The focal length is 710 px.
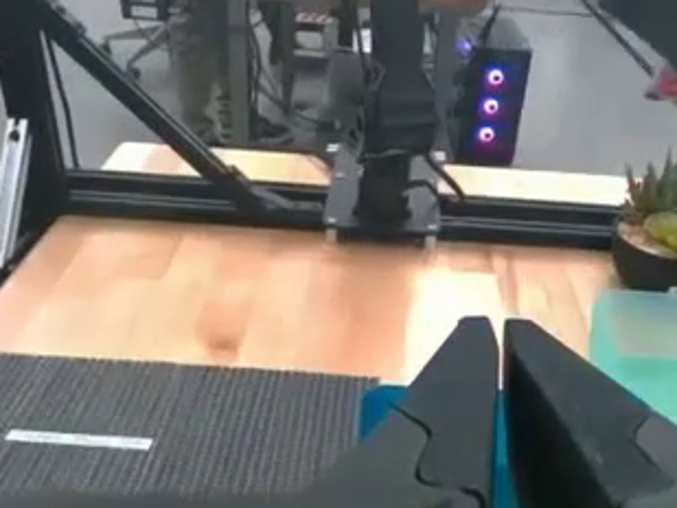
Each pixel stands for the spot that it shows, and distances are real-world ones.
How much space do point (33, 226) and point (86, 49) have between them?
19.7cm

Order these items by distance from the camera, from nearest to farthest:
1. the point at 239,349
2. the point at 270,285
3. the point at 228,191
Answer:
the point at 239,349, the point at 270,285, the point at 228,191

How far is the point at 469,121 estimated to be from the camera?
284.6 cm

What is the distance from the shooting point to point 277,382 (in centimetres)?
58.9

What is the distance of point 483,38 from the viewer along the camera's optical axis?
2743mm

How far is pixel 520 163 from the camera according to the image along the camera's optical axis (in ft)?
9.441

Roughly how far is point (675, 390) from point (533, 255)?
0.227 metres

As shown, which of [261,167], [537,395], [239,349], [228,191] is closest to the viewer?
[537,395]

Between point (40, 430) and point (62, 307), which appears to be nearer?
point (40, 430)

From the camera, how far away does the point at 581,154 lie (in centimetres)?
296.5

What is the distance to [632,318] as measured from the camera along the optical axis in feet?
1.942

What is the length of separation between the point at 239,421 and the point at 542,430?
495 mm

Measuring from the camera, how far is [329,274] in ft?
2.358

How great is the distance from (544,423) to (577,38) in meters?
4.869

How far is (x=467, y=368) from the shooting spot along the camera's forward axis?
0.285ft

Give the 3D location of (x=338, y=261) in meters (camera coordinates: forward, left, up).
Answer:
(0.738, -0.002, -0.008)

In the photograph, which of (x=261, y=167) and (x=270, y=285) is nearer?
(x=270, y=285)

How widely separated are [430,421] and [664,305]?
22.85 inches

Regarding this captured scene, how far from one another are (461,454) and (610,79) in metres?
4.159

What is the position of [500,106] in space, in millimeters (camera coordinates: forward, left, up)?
(2784, -653, 593)

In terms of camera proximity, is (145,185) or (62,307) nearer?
(62,307)

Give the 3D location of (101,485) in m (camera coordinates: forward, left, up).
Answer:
(0.503, 0.158, -0.156)

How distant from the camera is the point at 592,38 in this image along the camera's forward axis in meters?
4.469
